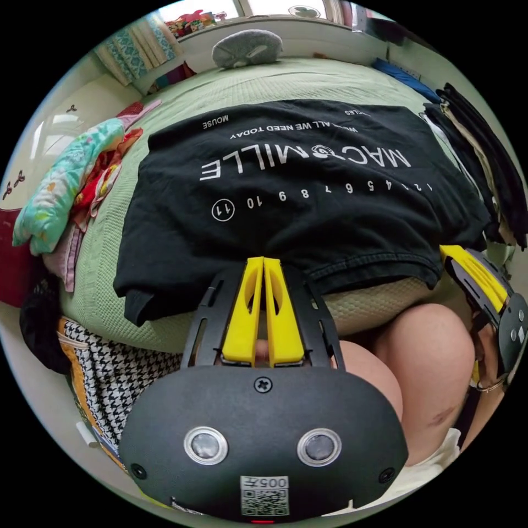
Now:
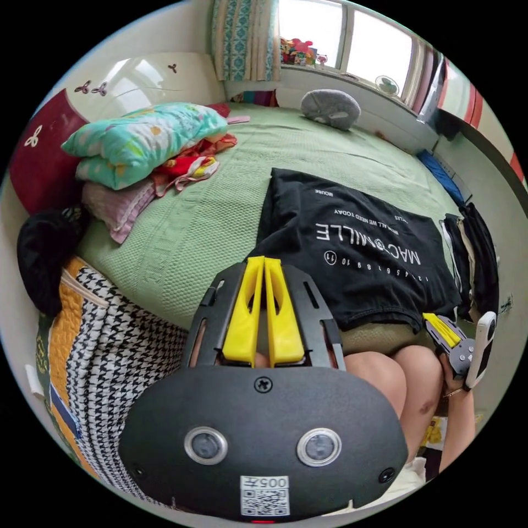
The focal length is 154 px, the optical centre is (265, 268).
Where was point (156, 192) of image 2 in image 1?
[81, 230]
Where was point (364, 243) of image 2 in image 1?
[283, 159]
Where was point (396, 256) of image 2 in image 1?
[361, 160]
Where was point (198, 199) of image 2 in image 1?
[105, 217]
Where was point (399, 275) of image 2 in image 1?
[375, 189]
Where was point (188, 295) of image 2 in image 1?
[114, 318]
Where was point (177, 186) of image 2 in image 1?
[92, 213]
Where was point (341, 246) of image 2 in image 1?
[238, 181]
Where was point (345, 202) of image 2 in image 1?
[250, 120]
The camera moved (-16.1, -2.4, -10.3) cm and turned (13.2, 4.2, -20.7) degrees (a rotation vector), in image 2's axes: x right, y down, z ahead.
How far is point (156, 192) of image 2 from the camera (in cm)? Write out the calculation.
Same point in image 1: (81, 230)
Lens distortion: too large to triangulate
Depth ≈ 32.3 cm
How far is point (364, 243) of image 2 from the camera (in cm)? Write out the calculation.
Same point in image 1: (283, 159)
Lens distortion: too large to triangulate
Depth ≈ 28.2 cm
